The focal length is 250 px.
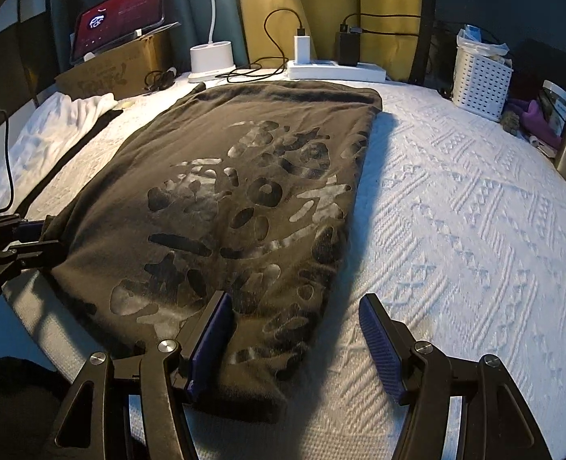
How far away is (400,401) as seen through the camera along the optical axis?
0.191ft

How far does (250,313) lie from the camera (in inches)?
4.67

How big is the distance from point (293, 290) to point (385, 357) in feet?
0.187

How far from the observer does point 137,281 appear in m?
0.125

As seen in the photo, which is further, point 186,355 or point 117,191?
point 117,191

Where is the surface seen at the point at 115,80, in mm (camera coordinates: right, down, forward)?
(-378, -329, 379)

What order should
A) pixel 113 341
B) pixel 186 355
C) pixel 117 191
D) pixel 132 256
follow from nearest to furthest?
pixel 186 355, pixel 113 341, pixel 132 256, pixel 117 191

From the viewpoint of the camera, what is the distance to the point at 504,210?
0.158 m

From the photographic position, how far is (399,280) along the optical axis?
131 millimetres

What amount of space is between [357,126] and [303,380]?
21.4 cm

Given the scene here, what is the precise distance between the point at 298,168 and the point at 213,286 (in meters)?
0.107

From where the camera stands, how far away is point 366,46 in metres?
0.390

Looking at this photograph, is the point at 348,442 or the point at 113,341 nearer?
the point at 348,442

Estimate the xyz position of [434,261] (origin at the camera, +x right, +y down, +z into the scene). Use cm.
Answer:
(9.6, 2.0, 13.6)

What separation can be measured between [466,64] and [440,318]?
430mm

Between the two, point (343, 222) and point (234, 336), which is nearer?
point (234, 336)

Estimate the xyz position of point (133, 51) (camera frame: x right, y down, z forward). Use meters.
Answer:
(-0.318, -0.367, 0.343)

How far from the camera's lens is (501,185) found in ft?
0.592

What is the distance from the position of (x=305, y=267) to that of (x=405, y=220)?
0.086 metres

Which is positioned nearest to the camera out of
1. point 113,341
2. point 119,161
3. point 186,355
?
point 186,355

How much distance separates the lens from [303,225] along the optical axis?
0.149 m

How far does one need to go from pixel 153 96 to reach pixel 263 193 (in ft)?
1.389

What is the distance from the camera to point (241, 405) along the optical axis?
0.087 m
